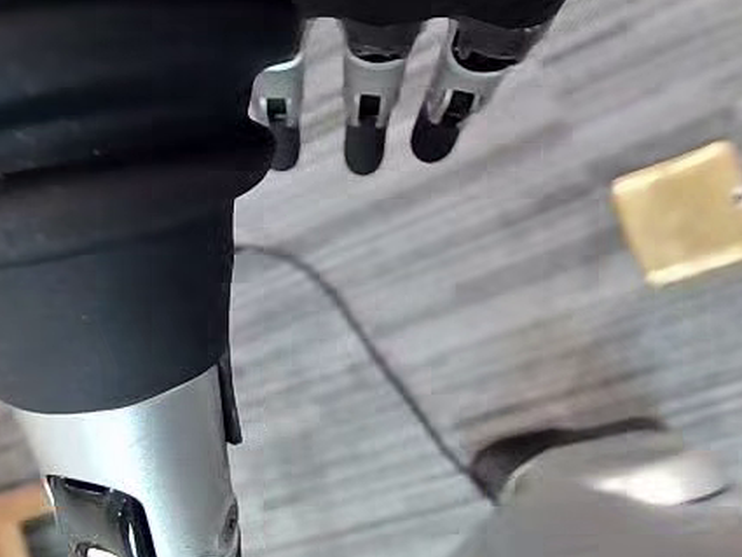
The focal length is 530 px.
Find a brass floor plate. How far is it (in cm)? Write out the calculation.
Location: (690, 212)
Edges: (670, 159), (711, 269)
Apparent size = √((711 − 670)² + (269 − 159)²) = 117 px
Real size ≈ 11.5 cm
Depth = focal length × real size / apparent size = 530 × 11.5 / 117 = 52.1 cm
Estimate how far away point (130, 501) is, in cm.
6.8
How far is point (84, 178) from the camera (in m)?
0.05
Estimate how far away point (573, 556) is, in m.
0.14
